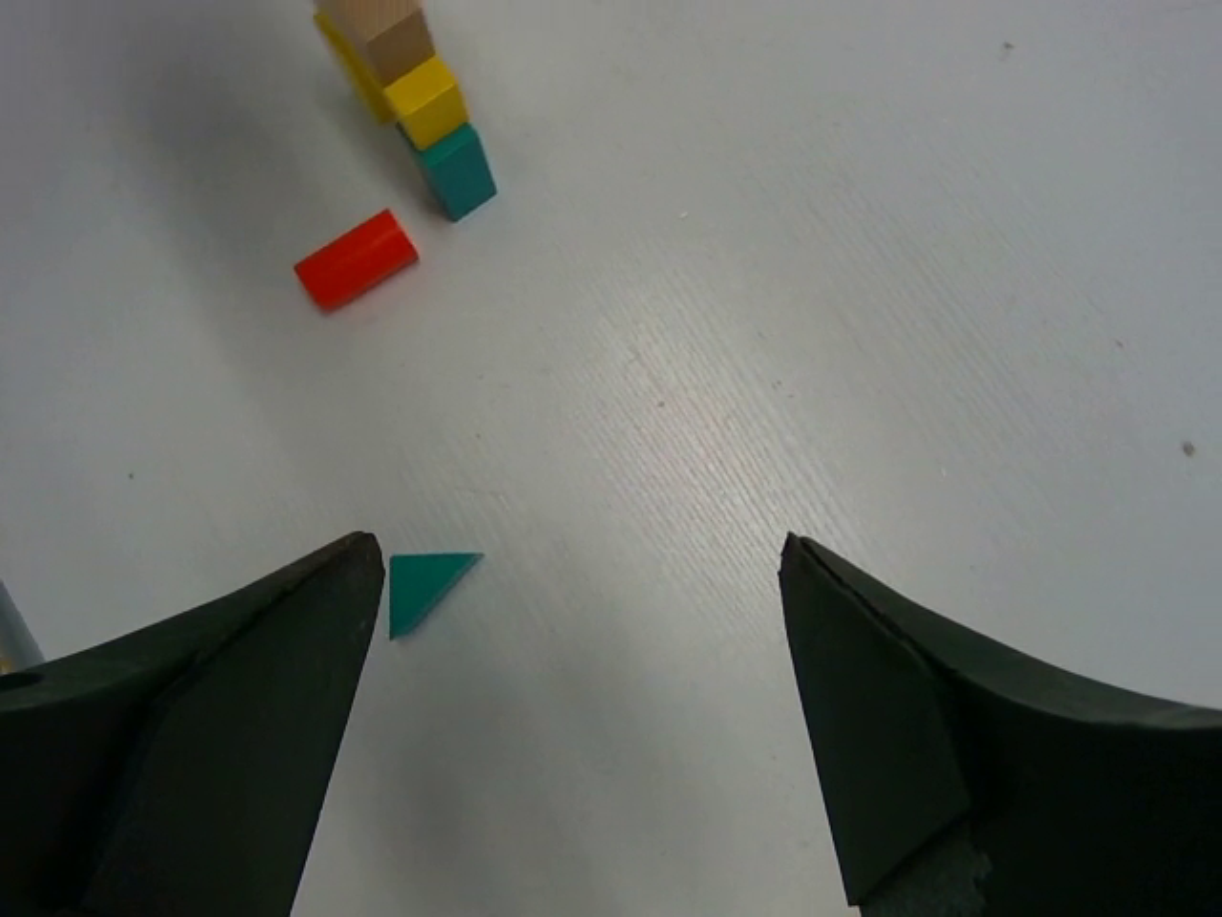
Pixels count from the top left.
Prompt: Let's figure out how wide the yellow block located at 426,96 is. (Unit: centimetres) Just the number.
Response: 2.6

Prompt: Could you check which is nearer to the camera, the teal triangle or the tan block located at 396,33?
Response: tan block

